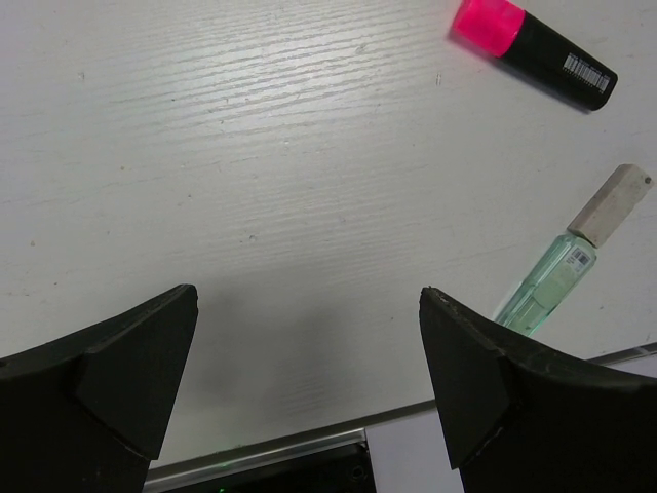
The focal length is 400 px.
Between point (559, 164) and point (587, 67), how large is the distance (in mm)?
57

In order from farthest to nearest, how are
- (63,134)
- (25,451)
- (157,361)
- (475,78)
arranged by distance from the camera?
(475,78) > (63,134) > (157,361) > (25,451)

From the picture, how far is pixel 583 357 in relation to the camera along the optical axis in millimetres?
283

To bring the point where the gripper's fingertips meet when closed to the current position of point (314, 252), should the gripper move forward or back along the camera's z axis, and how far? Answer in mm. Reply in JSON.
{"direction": "forward", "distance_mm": 95}

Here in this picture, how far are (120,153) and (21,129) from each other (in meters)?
0.052

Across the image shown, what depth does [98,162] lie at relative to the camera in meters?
0.221

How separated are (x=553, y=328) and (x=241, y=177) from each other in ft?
0.759

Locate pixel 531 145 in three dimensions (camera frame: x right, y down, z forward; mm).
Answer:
(131, -65, 249)

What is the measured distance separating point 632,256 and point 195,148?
29.4cm

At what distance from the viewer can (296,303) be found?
249 mm

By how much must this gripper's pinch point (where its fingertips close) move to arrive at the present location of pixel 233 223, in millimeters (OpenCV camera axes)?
(-46, -32, 86)

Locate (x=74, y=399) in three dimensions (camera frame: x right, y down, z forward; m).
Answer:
(-0.048, 0.029, 0.078)

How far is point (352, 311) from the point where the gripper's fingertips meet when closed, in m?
0.111

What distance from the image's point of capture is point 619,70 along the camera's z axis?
247 mm

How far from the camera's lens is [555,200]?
258 millimetres

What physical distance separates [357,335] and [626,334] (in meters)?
0.196

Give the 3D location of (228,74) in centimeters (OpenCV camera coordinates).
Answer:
(-5.1, -9.7, 22.1)

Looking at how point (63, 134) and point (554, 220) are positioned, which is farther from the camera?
point (554, 220)

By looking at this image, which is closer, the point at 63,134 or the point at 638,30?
the point at 63,134

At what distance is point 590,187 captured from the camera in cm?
25.9

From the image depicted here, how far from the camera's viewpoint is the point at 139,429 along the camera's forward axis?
105 millimetres

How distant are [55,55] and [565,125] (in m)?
0.296

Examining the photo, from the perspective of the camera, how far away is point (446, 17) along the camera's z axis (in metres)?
0.229

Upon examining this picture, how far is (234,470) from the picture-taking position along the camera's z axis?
0.262m

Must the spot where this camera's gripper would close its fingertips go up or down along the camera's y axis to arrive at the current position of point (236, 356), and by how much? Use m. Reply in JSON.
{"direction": "down", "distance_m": 0.050}

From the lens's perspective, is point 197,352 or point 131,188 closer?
point 131,188

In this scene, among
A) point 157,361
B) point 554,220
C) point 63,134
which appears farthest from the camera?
point 554,220
